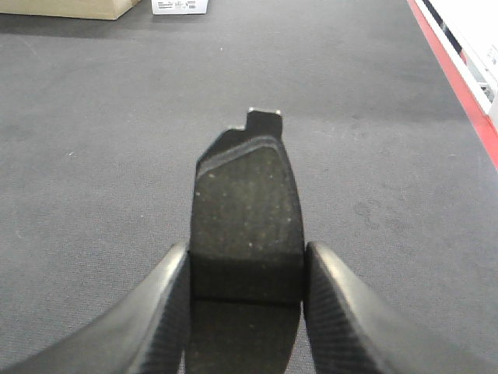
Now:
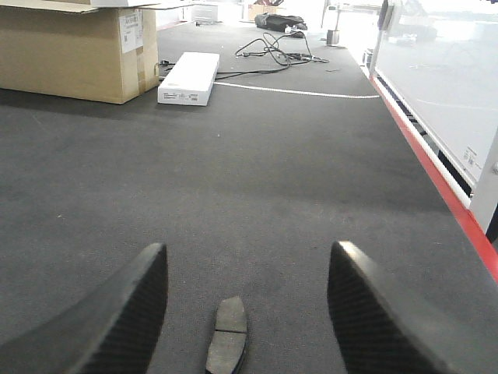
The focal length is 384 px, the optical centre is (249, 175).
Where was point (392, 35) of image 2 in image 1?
out of view
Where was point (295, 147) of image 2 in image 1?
[304, 57]
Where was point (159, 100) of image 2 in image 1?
[154, 12]
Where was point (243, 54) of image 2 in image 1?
out of view
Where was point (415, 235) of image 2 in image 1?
[430, 148]
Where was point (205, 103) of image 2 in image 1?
[204, 10]
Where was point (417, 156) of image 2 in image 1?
[436, 56]
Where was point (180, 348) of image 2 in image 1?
hidden
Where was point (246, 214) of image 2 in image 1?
hidden
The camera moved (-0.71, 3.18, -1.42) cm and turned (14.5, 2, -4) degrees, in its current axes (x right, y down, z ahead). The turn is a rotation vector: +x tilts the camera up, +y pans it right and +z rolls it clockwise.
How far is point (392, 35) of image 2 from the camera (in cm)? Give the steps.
In image 1: out of view, so can't triangulate
Estimated depth ≈ 144.5 cm
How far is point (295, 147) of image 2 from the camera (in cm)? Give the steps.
In image 1: (304, 57)
Lens distortion: small
Without the rotation = (304, 57) rotated by (-14.5, -2, 4) degrees = (293, 161)
Disparity in y = 161 − 147 = 14 px
Pixels from centre = 161 − 175 = -14 px
Depth = (focal length × move down − pixels from centre × move ahead) ÷ disparity = (384 × 3.18 − (-14) × (-1.42)) ÷ 14 = (1221.12 − 19.88) ÷ 14 = 1201.24 ÷ 14 = 85.8 cm
